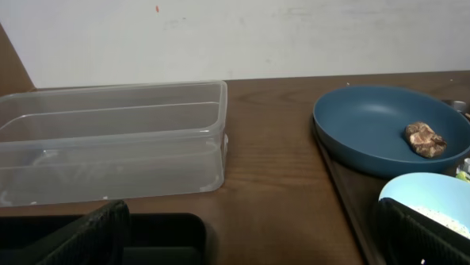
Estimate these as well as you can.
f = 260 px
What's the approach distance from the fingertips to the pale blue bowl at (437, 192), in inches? roughly 5 in
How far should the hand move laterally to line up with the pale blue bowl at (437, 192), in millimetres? 187 mm to the right
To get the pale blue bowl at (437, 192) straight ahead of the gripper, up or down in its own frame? down
